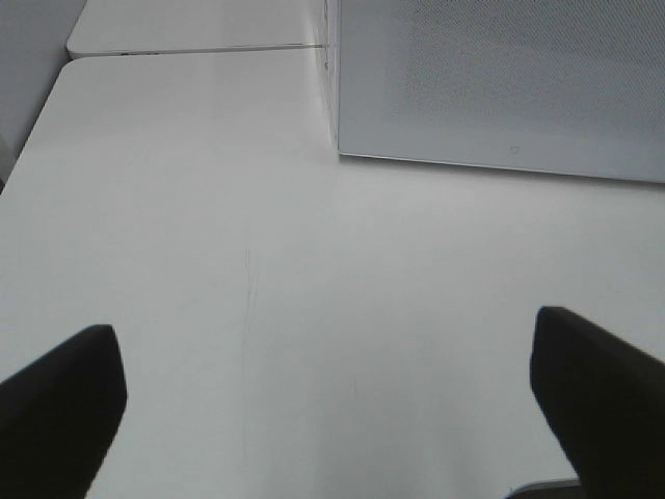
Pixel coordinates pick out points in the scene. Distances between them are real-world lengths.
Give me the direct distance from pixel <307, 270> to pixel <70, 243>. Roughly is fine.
Approx. 22cm.
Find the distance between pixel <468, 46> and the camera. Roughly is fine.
Approx. 42cm.
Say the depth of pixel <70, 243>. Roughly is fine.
Approx. 48cm.
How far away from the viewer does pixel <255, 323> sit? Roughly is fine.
Approx. 42cm.
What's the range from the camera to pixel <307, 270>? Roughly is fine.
Approx. 45cm.
